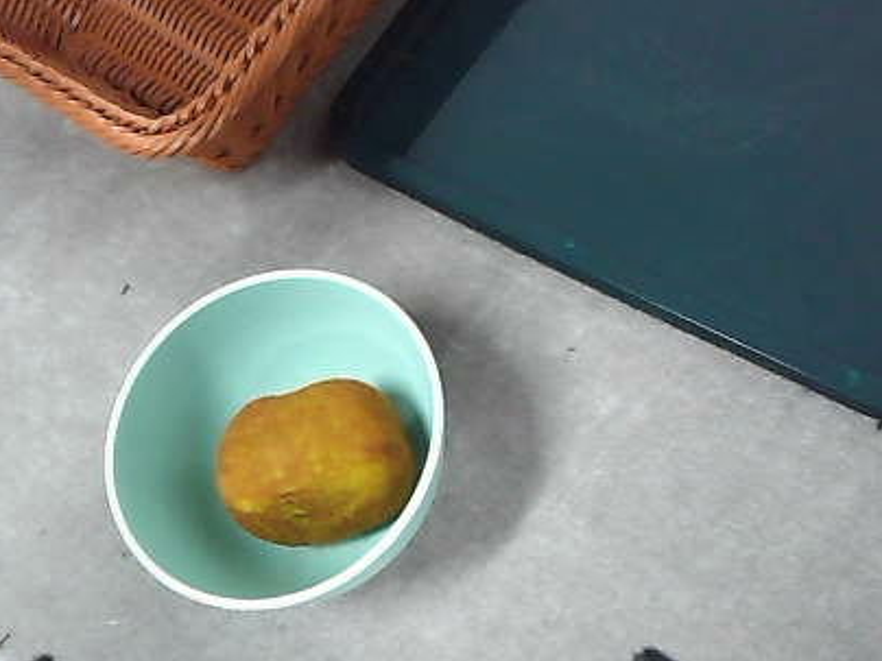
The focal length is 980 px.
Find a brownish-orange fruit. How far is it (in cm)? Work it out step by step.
Location: (317, 463)
Opposite edges: (219, 491), (408, 438)
Size in the image = √((408 − 219)² + (491 − 438)²) = 196 px
Actual size ≈ 6.7 cm
Depth = focal length × actual size ÷ size in the image = 980 × 6.7 ÷ 196 = 33.5 cm
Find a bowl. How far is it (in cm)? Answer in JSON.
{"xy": [273, 332], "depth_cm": 36.0}
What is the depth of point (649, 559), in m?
0.328
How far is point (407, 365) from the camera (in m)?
0.338
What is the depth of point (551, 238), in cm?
37.2
